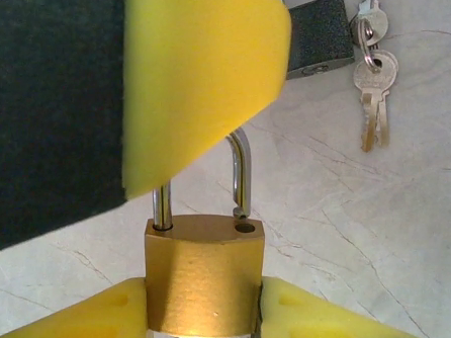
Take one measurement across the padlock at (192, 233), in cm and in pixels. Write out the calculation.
Physical span ≈ 2.4 cm
Edges: (145, 233), (263, 233)
Span in the image = 263 − 145 = 118 px
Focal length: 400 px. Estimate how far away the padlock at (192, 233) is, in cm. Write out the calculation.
Distance = focal length × physical span ÷ span in the image = 400 × 2.4 ÷ 118 = 8.1 cm
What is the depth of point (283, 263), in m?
0.174
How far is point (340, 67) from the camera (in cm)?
16.9
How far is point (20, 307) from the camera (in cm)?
24.9
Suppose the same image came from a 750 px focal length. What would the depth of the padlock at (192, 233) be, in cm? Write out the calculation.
Distance = focal length × physical span ÷ span in the image = 750 × 2.4 ÷ 118 = 15.3 cm
